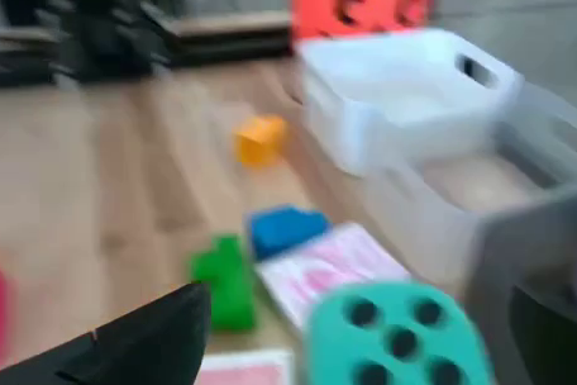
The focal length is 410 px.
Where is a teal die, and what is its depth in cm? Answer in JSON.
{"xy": [400, 375], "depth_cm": 17.6}
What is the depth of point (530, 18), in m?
3.447
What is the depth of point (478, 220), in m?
0.252
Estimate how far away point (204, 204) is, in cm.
36.0
